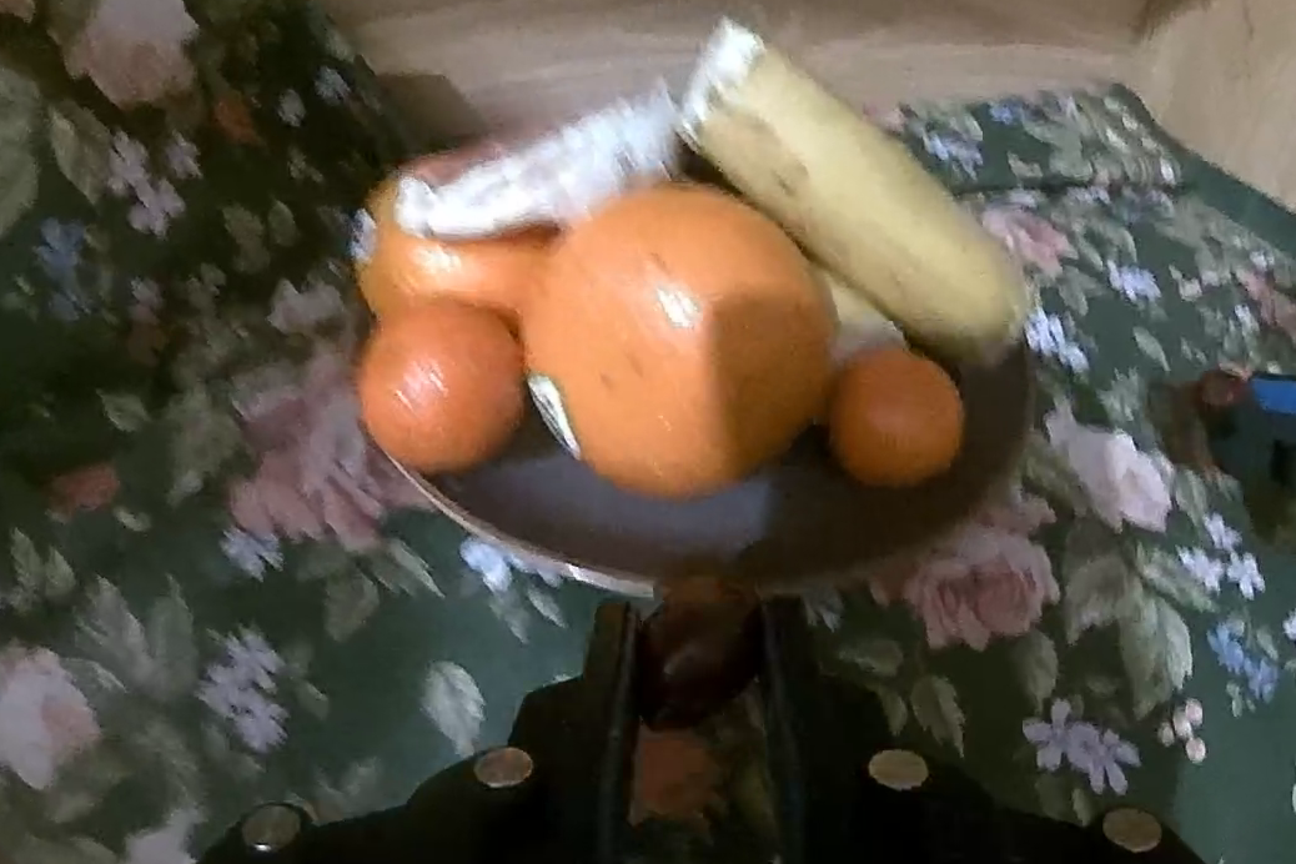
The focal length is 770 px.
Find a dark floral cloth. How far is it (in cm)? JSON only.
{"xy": [68, 571], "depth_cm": 14.2}
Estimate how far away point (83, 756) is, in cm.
11.8
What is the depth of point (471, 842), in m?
0.07
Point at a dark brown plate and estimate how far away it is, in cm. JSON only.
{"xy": [797, 526], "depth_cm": 17.3}
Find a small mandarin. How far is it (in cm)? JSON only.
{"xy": [893, 413], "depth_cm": 17.1}
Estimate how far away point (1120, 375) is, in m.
0.24
